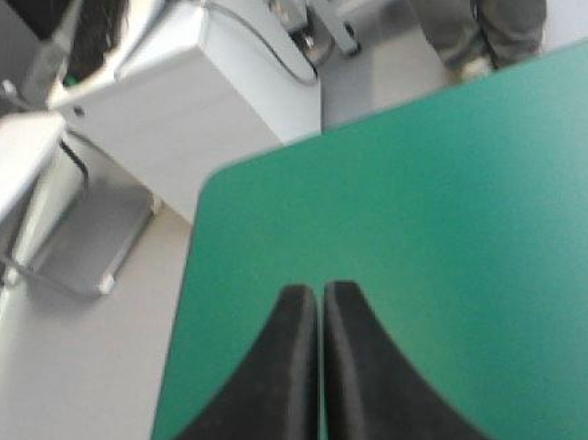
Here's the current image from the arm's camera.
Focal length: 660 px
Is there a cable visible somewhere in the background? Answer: Yes, a grey cable curves down near the top of the photo.
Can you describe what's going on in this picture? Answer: A large, flat green surface fills much of the view, with a pair of dark gripper fingers reaching in from the bottom edge. Behind it are a white surface, a curving grey cable and a pale floor, all slightly blurry and tilted.
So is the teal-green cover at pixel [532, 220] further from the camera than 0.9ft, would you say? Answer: Yes
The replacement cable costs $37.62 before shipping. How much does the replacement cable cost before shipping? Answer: $37.62
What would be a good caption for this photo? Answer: Dark gripper over a green surface
